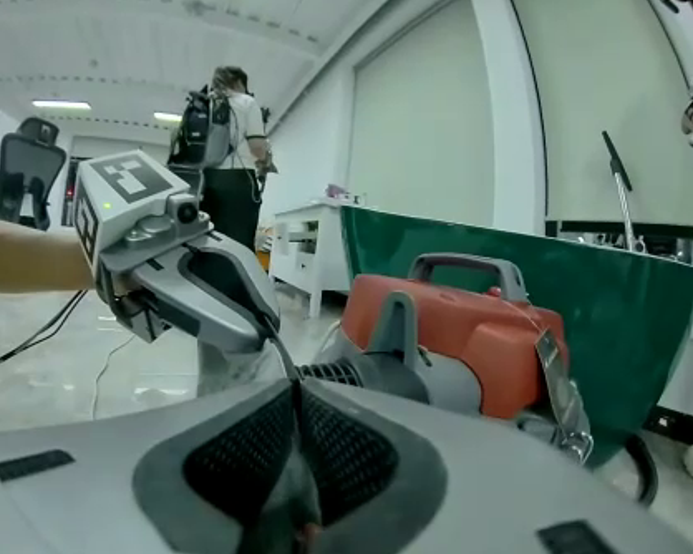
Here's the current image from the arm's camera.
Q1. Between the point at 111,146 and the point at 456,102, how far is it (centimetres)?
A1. 627.9 cm

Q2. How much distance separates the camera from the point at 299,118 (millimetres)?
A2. 3103 mm

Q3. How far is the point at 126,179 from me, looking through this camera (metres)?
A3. 0.145 m

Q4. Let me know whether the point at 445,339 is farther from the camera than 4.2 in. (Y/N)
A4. Y

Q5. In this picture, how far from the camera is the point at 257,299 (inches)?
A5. 6.7 in

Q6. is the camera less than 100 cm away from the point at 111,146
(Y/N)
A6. N

